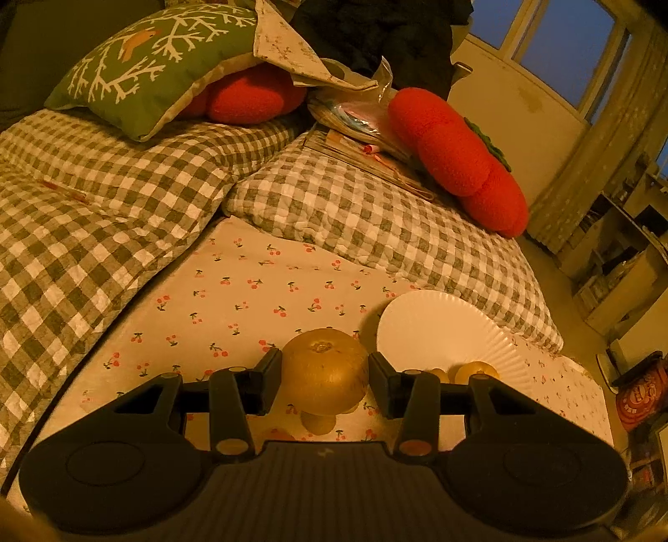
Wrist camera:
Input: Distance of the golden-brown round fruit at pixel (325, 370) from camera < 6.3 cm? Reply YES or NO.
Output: NO
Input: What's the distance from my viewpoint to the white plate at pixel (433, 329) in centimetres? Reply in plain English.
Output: The camera is 33.7 cm from the white plate at pixel (433, 329).
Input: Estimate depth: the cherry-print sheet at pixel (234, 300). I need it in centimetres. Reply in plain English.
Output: I'd say 30.1 cm.
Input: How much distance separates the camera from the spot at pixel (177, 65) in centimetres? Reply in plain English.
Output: Depth: 28.4 cm.
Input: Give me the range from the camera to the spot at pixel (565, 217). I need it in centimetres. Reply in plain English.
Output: The camera is 169.0 cm from the spot at pixel (565, 217).
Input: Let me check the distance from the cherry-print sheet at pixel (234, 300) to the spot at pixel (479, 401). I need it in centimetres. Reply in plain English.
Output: Best guess: 26.4 cm.
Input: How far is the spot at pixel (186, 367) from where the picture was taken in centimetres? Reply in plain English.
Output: 23.7 cm.
